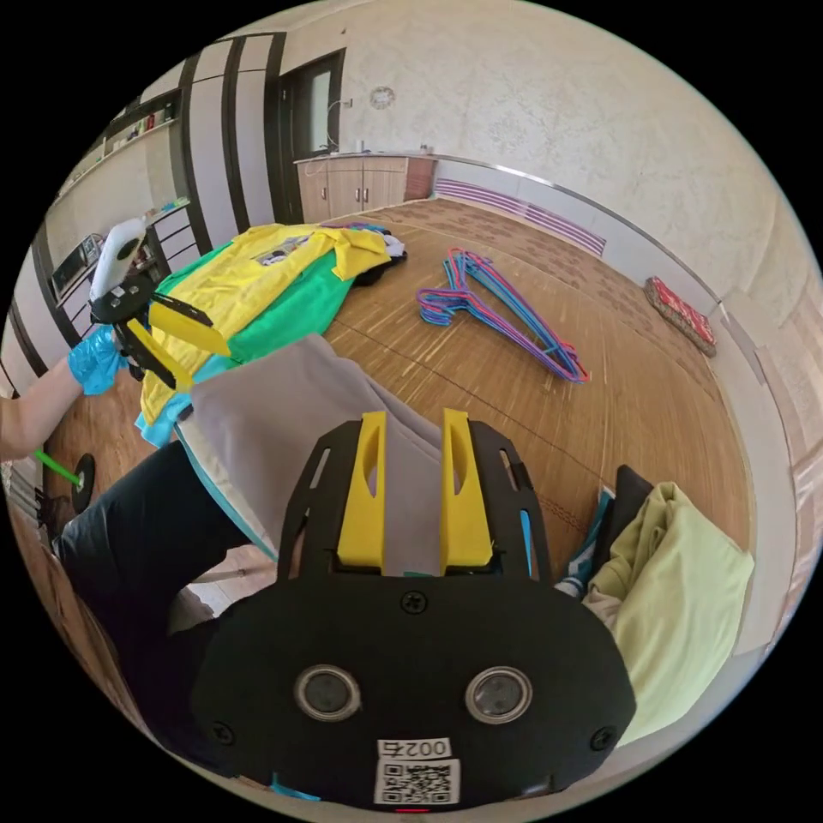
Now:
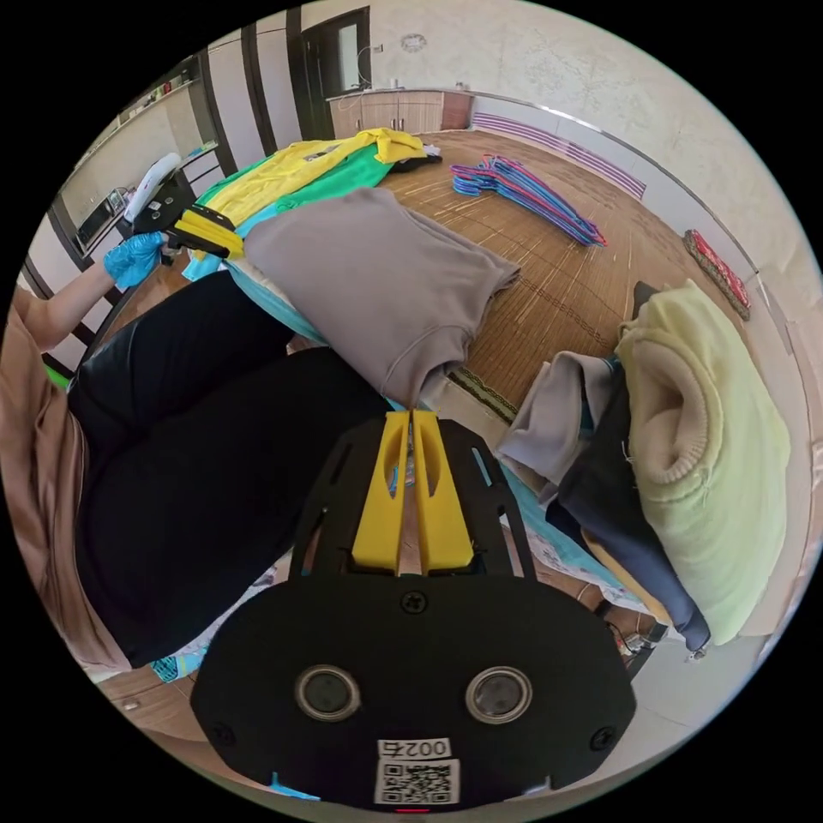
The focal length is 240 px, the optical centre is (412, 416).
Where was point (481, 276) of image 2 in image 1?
hidden
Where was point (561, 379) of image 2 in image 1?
hidden
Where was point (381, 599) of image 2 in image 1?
on the gripper
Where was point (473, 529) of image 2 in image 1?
on the gripper
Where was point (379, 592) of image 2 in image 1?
on the gripper
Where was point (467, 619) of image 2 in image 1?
on the gripper
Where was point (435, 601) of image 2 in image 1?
on the gripper
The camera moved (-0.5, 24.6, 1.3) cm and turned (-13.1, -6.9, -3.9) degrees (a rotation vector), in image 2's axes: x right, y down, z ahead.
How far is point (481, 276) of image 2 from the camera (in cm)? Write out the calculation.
In image 1: hidden, so can't triangulate
Depth by eye ≈ 29.1 cm
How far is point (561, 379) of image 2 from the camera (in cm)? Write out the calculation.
In image 1: hidden, so can't triangulate
Depth by eye ≈ 23.0 cm
